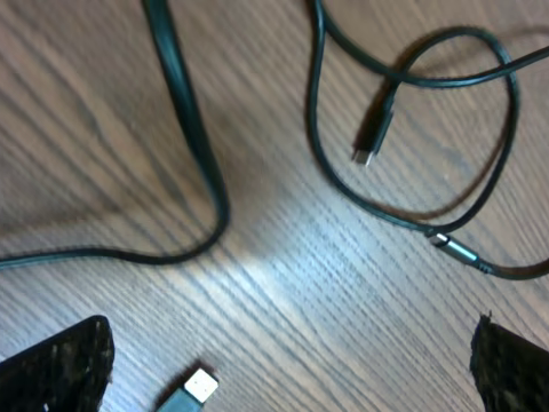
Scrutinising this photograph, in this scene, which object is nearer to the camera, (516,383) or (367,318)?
(516,383)

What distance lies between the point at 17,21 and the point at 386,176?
0.17 m

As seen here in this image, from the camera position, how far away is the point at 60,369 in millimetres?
77

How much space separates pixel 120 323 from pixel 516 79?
9.54 inches

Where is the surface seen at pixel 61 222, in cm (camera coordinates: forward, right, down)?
(16.5, -9.2, 0.7)

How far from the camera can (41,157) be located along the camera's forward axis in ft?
0.53

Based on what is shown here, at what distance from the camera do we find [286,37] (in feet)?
0.56

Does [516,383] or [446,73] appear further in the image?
[446,73]

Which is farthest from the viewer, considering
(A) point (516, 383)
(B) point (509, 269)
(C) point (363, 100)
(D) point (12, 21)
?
(B) point (509, 269)

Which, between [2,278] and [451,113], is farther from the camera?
[451,113]

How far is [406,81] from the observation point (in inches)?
7.21

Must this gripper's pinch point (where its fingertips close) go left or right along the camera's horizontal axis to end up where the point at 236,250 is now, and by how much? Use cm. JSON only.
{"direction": "left", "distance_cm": 2.3}

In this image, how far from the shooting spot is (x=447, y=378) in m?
0.22

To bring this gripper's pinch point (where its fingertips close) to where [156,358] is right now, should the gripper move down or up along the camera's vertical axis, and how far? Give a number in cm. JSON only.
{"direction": "down", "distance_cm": 4.0}

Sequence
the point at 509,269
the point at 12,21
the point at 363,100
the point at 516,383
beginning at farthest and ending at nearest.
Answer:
1. the point at 509,269
2. the point at 363,100
3. the point at 12,21
4. the point at 516,383

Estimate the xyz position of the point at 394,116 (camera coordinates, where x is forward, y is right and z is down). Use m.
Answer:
(0.188, 0.062, -0.046)

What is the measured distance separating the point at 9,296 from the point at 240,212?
0.344ft

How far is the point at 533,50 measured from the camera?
19.9 centimetres

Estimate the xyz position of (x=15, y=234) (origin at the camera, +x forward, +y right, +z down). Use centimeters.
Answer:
(16.2, -10.9, 1.2)

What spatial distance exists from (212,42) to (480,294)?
0.670ft

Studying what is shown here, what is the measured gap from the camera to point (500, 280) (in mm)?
218

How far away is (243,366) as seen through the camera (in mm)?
192

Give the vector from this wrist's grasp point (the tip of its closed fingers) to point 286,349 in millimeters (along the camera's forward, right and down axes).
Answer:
(101, 2, 42)

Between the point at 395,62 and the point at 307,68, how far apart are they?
4.6 cm

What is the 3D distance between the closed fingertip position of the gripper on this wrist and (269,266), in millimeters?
92

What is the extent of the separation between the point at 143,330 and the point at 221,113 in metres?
0.11

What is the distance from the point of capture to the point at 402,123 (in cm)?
18.9
